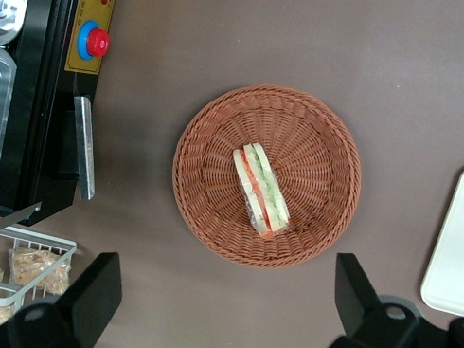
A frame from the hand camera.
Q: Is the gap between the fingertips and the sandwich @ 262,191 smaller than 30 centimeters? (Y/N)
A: N
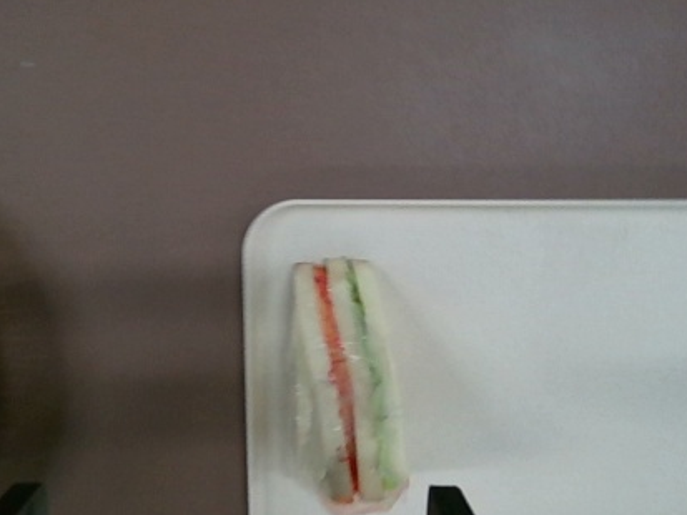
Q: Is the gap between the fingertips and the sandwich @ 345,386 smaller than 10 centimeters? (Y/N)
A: N
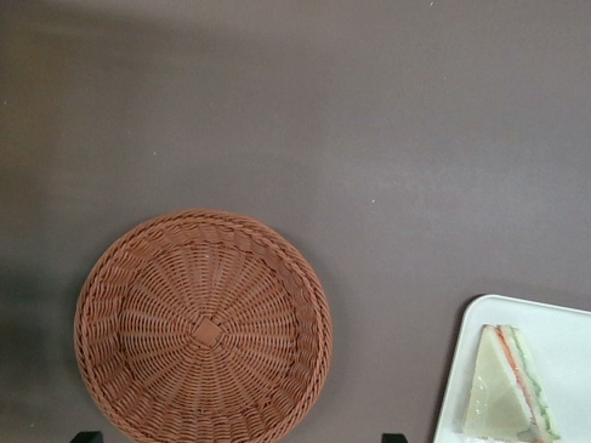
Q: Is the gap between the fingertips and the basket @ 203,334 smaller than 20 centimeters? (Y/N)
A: N
